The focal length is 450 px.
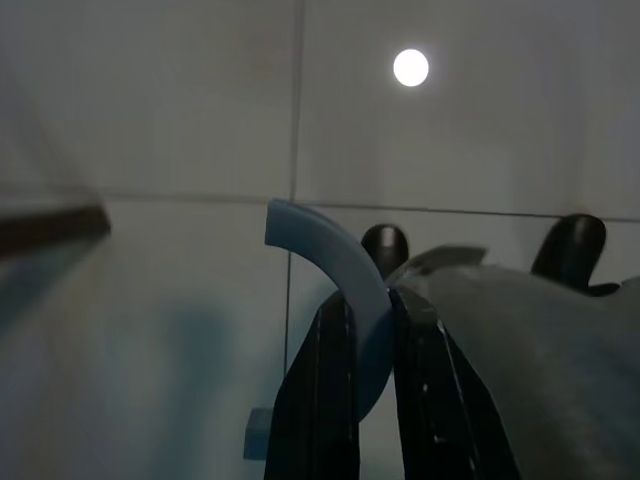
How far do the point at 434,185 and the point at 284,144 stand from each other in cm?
20.6

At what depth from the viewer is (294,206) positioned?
10.2 centimetres

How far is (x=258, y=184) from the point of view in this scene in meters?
0.598

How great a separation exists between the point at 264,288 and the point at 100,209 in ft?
0.822

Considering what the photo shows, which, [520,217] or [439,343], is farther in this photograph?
[520,217]

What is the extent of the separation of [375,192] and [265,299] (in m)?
0.211

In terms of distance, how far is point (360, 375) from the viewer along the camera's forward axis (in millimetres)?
97

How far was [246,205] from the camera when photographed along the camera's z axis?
604 mm

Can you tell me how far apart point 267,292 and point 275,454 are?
1.843 ft

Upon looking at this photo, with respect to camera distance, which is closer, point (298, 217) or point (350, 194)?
point (298, 217)

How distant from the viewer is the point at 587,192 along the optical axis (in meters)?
0.597

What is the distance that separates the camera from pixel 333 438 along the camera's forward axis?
7.0 centimetres

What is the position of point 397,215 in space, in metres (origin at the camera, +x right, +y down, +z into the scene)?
(0.104, -0.033, 0.604)

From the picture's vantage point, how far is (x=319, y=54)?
1.878 feet

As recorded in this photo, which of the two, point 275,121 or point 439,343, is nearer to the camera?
point 439,343

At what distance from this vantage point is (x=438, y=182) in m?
0.597

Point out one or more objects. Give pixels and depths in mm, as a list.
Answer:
- curved pale-blue strip (333,266): 103 mm

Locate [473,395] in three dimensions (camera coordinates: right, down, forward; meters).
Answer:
(0.026, 0.026, 0.075)
